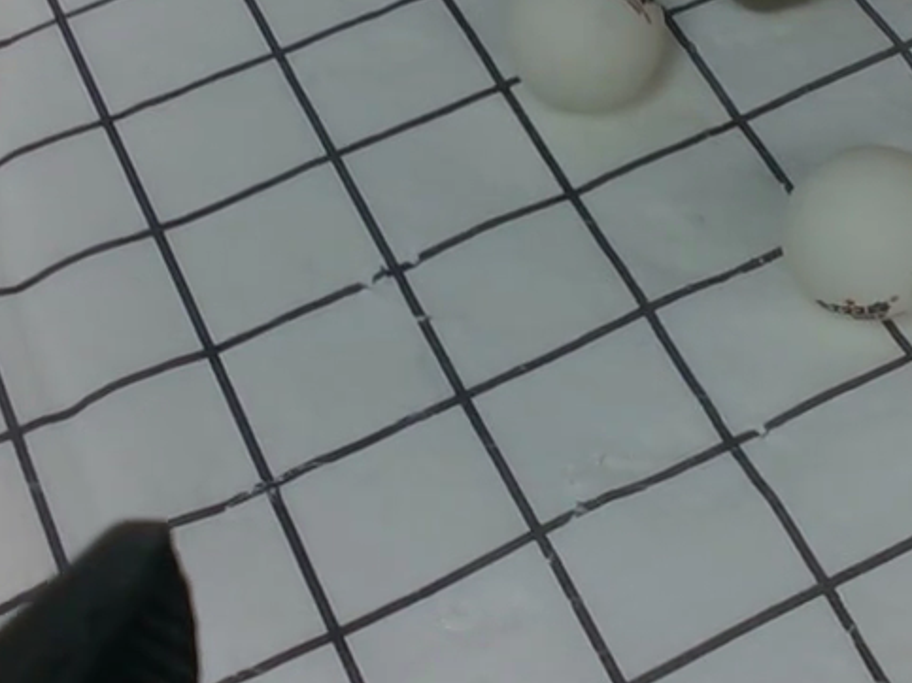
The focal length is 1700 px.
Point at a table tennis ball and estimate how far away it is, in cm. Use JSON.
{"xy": [871, 225], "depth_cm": 37.7}
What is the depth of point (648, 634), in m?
0.359
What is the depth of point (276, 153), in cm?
43.7
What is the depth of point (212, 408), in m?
0.396
